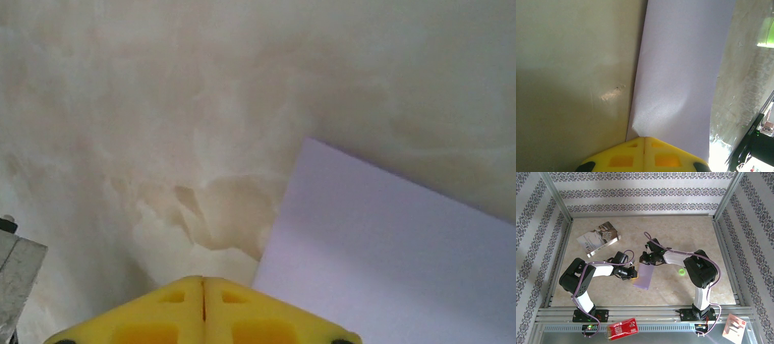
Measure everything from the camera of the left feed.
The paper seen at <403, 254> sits 0.048 m from the gripper's fingertips.
